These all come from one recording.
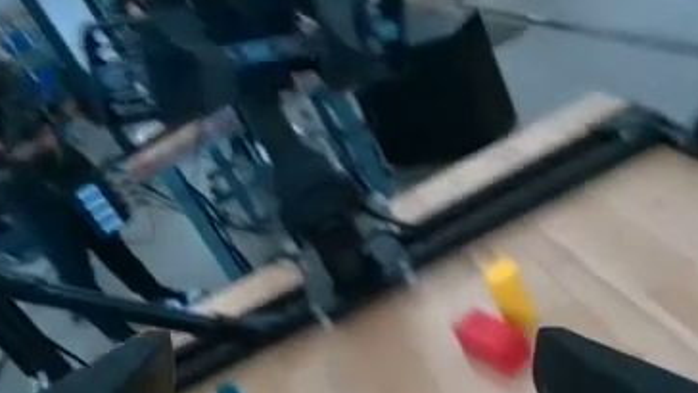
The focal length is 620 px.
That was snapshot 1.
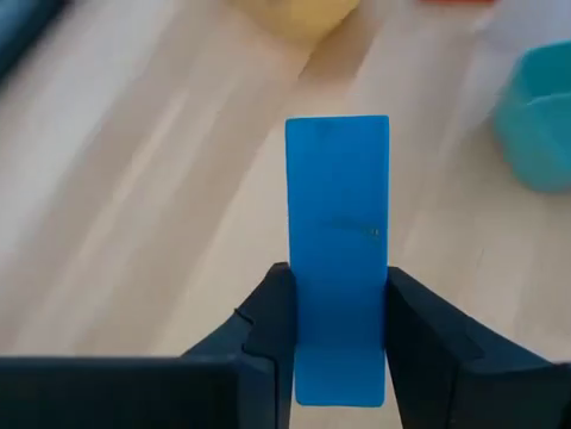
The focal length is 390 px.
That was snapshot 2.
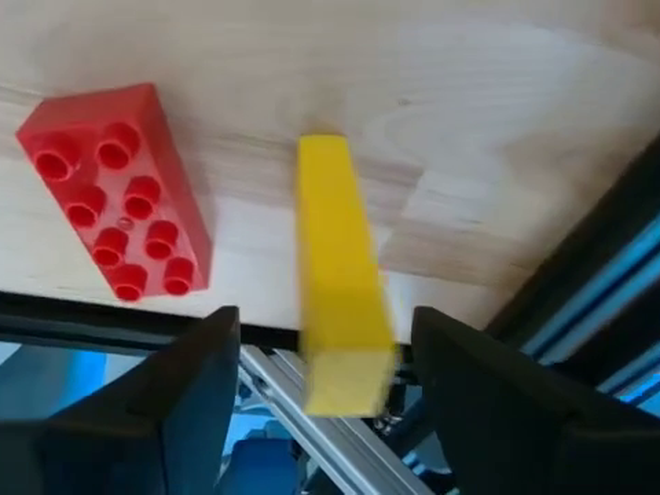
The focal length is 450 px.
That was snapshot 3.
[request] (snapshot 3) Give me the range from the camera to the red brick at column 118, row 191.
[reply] 4.5 inches from the camera.
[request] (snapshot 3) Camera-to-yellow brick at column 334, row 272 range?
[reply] Approximately 3.6 inches.
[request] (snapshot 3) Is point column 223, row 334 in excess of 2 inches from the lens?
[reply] Yep
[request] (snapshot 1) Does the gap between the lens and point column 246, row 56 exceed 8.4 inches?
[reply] Yep
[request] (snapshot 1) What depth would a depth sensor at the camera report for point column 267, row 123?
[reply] Roughly 25.4 inches.
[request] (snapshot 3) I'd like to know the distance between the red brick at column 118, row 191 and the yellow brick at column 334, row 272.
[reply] They're about 2.5 inches apart.
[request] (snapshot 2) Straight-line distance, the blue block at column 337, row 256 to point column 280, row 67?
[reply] 12.2 inches
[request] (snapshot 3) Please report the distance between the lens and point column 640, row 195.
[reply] Roughly 5.9 inches.
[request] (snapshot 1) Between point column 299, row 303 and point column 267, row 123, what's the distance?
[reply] Roughly 8.4 inches.
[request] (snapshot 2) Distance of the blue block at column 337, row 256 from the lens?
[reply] Somewhere near 3.7 inches.
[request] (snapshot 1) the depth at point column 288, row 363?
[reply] Its depth is about 25.9 inches.
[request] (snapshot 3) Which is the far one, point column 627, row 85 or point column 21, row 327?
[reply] Point column 21, row 327 is deeper.
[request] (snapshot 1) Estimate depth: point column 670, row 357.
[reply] Its depth is about 18.2 inches.
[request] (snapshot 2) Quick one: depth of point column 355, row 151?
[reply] Close to 3.5 inches.
